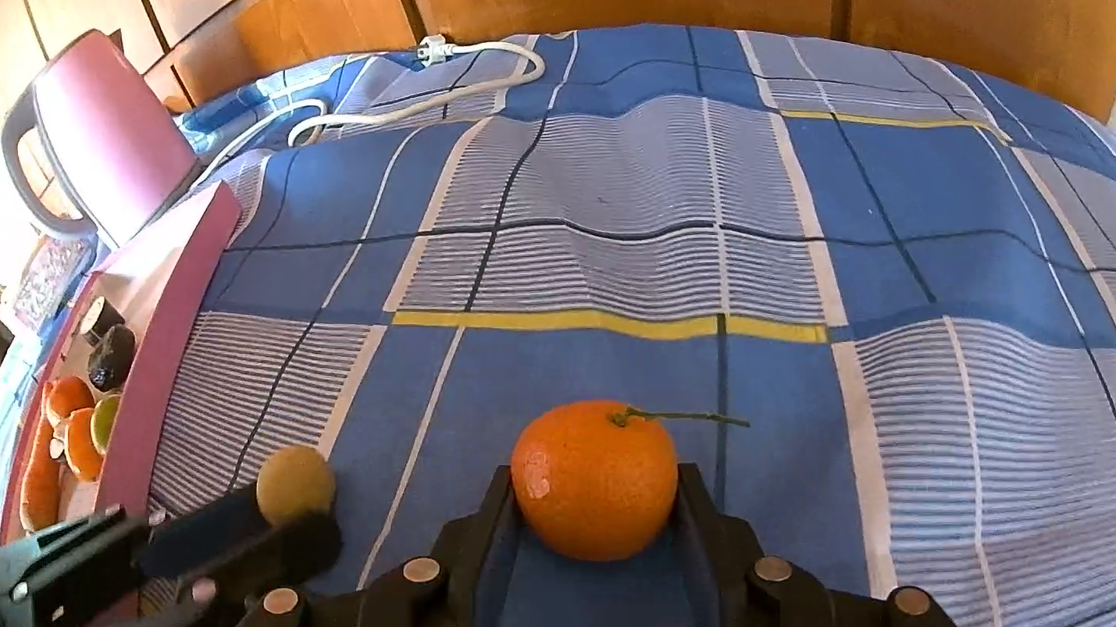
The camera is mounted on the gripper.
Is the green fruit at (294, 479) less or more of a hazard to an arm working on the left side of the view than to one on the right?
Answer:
more
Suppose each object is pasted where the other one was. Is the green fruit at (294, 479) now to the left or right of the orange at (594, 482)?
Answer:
right
